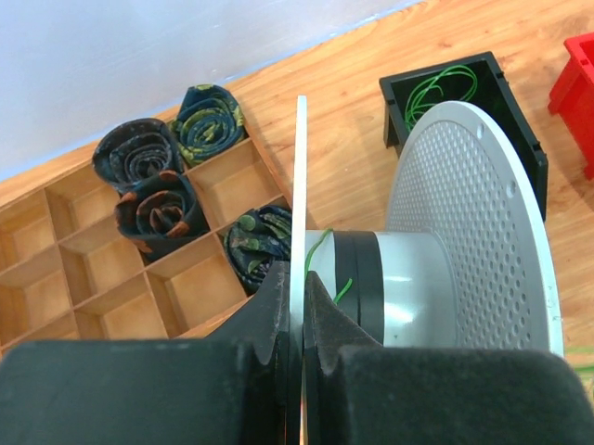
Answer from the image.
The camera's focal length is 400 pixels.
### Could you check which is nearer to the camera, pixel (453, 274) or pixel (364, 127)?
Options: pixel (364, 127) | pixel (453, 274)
pixel (453, 274)

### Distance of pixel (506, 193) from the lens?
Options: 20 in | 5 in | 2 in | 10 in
5 in

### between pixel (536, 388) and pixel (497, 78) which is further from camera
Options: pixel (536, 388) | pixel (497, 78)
pixel (497, 78)

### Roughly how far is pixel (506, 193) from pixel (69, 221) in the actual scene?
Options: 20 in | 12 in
20 in

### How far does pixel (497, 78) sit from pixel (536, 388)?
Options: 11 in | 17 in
17 in

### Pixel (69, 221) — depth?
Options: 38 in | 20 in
20 in

